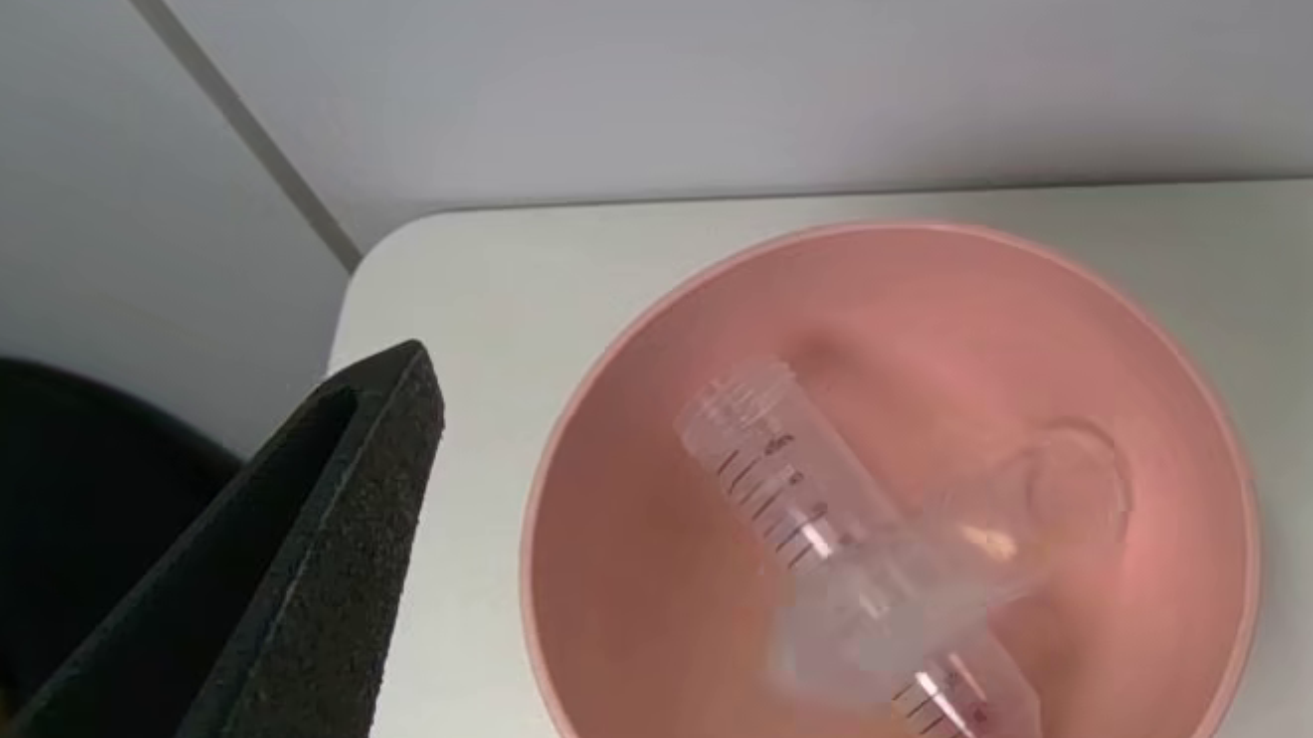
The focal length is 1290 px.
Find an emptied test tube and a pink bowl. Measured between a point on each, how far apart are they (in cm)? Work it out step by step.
Emptied test tube: pixel (766, 444), depth ≈ 29.8 cm
Pink bowl: pixel (961, 339), depth ≈ 31.3 cm
Offset in the image plane ≈ 5.3 cm
Depth offset = 31.3 - 29.8 = 1.5 cm
Total distance = √(offset in the image plane² + depth offset²) = √(5.3² + 1.5²) = 5.5 cm
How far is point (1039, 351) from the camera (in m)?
0.30
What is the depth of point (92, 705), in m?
0.08
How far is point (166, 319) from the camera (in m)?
0.47
